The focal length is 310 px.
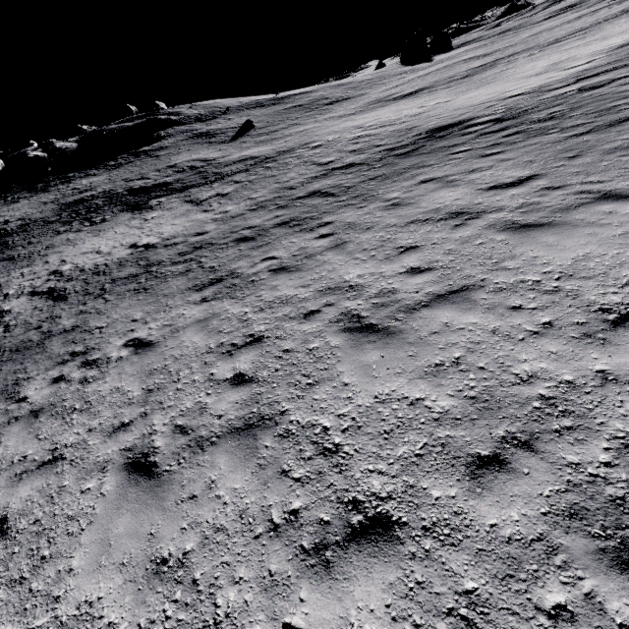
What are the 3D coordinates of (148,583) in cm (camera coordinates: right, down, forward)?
(-180, 292, 341)

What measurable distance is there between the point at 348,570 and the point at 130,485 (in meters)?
3.43

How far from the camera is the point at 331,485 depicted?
3.59m

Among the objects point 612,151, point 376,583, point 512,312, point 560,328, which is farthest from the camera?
point 612,151

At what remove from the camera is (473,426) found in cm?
359

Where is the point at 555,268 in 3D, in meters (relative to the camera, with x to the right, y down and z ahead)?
(3.97, -0.75, 5.18)

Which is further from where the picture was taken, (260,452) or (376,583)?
(260,452)

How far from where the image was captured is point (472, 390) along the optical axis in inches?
155

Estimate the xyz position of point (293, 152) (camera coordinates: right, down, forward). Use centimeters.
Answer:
(-160, -1227, 2386)

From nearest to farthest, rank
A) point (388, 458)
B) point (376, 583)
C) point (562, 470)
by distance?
point (376, 583), point (562, 470), point (388, 458)

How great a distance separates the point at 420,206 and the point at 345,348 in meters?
5.87

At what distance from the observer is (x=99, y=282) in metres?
13.6

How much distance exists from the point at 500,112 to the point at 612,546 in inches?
702

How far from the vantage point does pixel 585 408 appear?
11.0 feet

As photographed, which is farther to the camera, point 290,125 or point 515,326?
point 290,125

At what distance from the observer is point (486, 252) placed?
20.4 feet

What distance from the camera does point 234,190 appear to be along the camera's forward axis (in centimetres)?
1998

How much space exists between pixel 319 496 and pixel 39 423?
6.75m

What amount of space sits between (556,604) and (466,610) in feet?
2.11

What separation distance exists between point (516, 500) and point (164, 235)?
698 inches

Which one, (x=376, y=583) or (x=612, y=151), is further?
(x=612, y=151)

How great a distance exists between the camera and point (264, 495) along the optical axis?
12.3 ft

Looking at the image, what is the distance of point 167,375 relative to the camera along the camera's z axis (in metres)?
6.53
